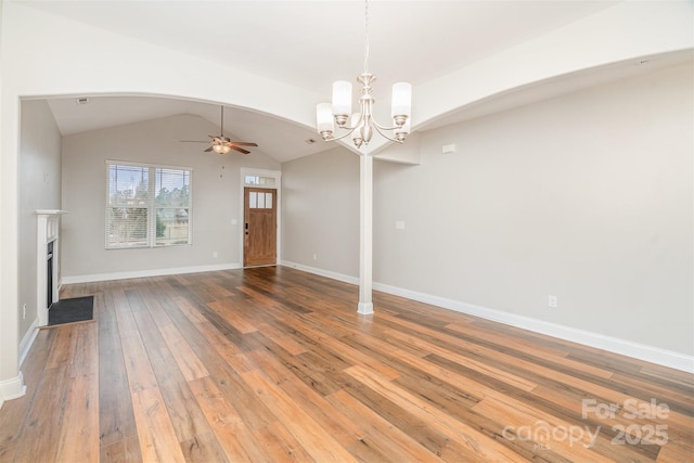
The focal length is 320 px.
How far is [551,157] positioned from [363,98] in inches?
105

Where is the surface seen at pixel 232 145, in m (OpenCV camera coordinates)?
(-2.12, -1.58, 5.88)

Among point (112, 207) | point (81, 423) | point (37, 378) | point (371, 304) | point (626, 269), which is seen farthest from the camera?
point (112, 207)

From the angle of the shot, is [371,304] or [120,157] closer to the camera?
[371,304]

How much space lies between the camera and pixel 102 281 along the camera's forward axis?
6469 mm

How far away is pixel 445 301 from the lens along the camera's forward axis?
490 centimetres

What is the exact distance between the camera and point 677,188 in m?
2.97

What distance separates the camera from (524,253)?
4.04m

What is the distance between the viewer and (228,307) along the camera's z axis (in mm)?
4766

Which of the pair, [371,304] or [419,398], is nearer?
[419,398]

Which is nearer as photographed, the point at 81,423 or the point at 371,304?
the point at 81,423

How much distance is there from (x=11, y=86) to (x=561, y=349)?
5.34 m

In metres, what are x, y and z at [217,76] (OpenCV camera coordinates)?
(-1.34, -1.61, 3.30)

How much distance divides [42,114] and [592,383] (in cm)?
661

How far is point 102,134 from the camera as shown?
646 centimetres

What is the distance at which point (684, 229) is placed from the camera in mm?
2943

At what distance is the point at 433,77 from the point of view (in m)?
3.54

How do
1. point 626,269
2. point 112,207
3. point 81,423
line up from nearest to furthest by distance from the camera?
point 81,423 < point 626,269 < point 112,207

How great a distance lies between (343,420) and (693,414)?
250 cm

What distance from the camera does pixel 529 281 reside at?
13.1 ft

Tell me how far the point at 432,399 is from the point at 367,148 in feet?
10.6

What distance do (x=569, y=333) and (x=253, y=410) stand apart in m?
3.48

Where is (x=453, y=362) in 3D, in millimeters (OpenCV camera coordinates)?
(1013, 1245, 3018)
